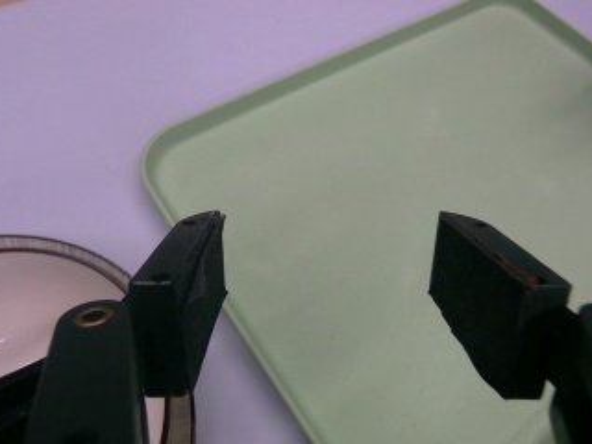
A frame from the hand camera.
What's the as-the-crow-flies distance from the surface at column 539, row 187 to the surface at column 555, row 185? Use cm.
1.7 centimetres.

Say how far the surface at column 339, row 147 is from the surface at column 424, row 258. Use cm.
11.4 centimetres.

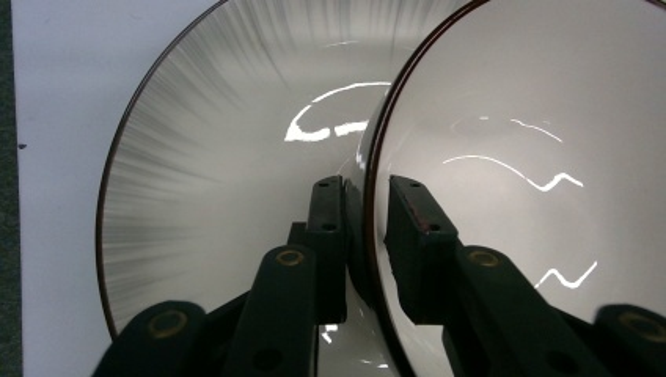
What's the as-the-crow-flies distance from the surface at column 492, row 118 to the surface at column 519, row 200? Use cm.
4.7 centimetres.

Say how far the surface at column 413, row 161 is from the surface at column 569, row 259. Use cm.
10.1 centimetres.

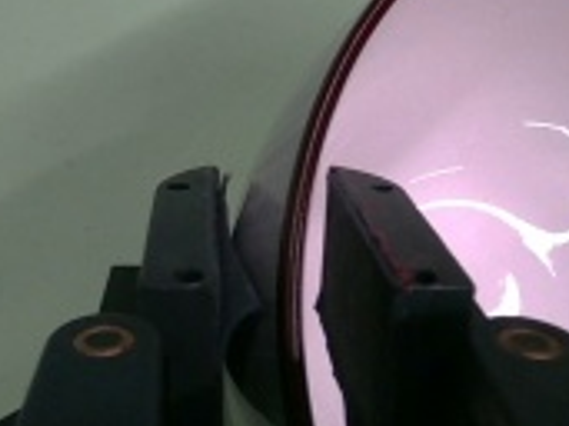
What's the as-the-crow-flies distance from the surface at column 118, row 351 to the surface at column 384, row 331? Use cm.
3.0 centimetres.

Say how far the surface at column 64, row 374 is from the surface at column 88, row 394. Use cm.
0.4 centimetres.

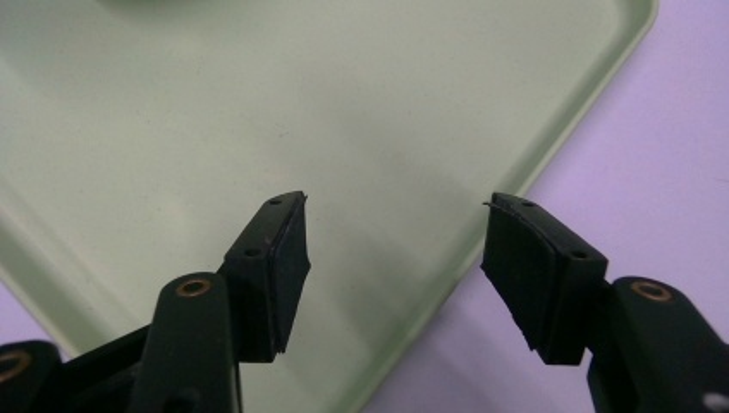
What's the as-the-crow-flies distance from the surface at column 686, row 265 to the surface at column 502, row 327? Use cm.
7.9 centimetres.

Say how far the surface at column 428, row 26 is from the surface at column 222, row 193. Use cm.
11.8 centimetres.

